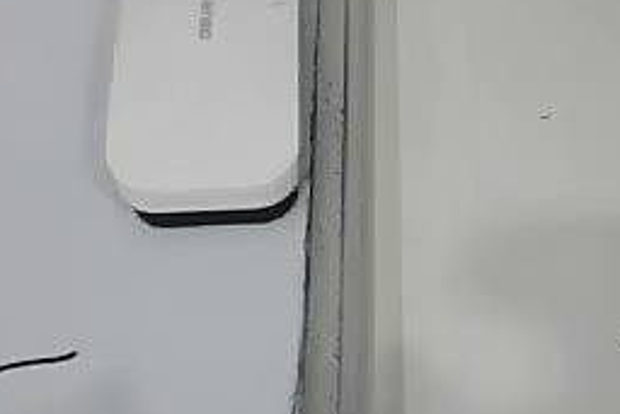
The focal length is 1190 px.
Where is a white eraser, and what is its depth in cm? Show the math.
Location: (204, 93)
Opposite edges: (115, 70), (299, 70)
Size in pixels = 299 - 115 = 184 px
Physical size ≈ 6.1 cm
Distance = focal length · physical size / size in pixels = 1190 · 6.1 / 184 = 39.5 cm
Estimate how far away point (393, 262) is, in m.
0.388
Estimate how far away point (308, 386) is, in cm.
35.0
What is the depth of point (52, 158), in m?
0.407
